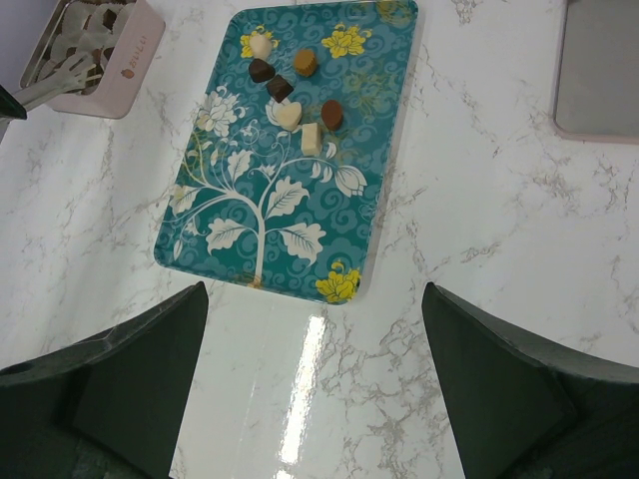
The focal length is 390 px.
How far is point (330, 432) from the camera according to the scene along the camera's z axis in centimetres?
37.6

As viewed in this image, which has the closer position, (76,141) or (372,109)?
(372,109)

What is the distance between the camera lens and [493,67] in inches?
16.65

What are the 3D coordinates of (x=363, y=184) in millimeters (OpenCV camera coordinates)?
(51, -62, 430)

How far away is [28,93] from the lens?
1.576ft

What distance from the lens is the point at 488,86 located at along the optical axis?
1.374ft

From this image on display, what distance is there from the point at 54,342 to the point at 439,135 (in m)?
0.554

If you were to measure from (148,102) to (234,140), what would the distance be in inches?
7.25

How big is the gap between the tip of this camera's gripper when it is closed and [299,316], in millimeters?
276

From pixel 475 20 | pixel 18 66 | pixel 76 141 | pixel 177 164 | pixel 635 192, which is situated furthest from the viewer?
pixel 18 66

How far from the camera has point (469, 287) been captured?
1.218 ft

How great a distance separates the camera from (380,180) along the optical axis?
16.76 inches

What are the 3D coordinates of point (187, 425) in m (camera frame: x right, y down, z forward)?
(-0.143, 0.203, 0.425)

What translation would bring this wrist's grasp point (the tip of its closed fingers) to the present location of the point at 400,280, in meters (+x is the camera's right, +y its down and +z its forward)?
(0.086, 0.020, 0.245)

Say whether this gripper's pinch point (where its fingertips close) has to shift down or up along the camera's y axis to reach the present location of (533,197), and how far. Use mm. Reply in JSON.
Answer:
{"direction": "up", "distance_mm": 63}

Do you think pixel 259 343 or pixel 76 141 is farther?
pixel 76 141

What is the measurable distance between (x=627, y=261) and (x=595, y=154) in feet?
0.347

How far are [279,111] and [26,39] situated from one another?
2.022ft

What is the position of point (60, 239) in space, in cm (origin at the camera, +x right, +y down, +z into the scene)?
(-37.6, -0.1, 56.4)

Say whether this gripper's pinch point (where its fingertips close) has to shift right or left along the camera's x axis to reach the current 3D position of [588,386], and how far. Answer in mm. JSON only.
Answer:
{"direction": "right", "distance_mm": 43}

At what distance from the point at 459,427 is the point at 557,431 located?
51 millimetres

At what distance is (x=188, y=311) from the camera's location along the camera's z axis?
0.421ft

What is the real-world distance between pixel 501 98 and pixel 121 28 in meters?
0.573

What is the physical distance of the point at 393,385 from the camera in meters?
0.370

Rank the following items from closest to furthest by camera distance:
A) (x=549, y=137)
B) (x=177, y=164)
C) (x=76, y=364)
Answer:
(x=76, y=364)
(x=549, y=137)
(x=177, y=164)

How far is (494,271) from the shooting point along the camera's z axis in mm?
368

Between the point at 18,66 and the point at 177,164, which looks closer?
the point at 177,164
